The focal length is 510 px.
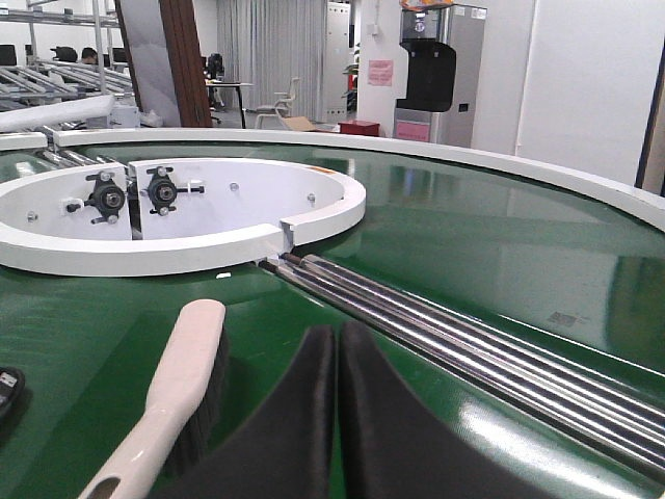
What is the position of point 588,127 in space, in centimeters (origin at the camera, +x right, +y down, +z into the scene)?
(156.7, -64.8, 317.4)

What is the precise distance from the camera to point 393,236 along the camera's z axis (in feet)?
2.65

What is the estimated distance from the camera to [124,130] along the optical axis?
158.1 centimetres

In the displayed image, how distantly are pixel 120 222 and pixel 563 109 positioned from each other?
117.99 inches

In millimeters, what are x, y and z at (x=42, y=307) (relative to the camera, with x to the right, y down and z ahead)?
(-303, 77, 542)

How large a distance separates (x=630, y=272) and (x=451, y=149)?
0.83m

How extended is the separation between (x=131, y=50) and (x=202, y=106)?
1.629ft

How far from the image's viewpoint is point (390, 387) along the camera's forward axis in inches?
3.44

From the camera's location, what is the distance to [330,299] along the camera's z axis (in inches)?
22.91

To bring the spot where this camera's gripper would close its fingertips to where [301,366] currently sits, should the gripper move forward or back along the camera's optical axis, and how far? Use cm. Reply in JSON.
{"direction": "back", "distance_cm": 2.5}

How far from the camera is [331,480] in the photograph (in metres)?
0.33

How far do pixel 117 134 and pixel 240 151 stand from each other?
371 millimetres

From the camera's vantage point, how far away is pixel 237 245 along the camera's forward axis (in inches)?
25.53

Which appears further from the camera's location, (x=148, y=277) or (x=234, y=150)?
(x=234, y=150)

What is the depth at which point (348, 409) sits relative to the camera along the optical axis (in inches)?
3.67

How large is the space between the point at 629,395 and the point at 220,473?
0.46m

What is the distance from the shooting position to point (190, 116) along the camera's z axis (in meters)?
2.06

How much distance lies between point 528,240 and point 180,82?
63.21 inches

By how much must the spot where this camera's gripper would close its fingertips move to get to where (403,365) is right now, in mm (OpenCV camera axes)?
(63, 87, 336)

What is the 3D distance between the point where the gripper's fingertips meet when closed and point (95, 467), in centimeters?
29.2

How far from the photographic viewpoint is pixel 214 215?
3.809ft

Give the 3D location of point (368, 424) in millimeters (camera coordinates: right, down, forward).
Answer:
(5, 28, 76)

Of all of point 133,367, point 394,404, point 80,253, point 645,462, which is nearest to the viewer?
point 394,404

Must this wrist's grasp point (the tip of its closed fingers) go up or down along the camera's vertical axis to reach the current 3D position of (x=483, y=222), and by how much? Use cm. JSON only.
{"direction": "up", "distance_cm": 4.7}

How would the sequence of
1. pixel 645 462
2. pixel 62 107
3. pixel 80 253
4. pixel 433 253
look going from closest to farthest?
pixel 645 462, pixel 80 253, pixel 433 253, pixel 62 107

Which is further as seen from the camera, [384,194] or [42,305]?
[384,194]
